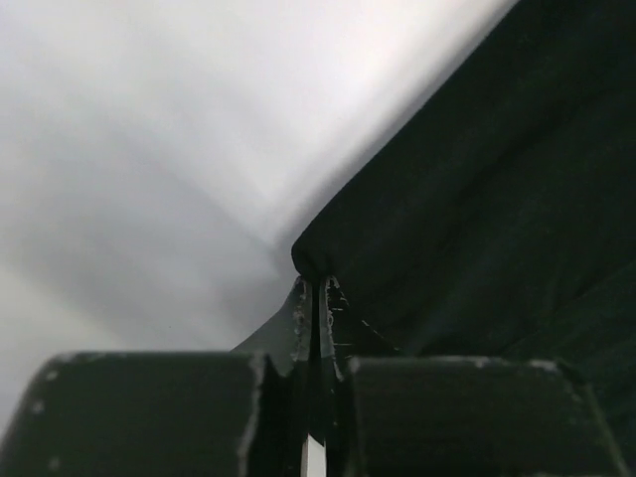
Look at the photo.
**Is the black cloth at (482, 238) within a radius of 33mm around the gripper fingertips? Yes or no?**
No.

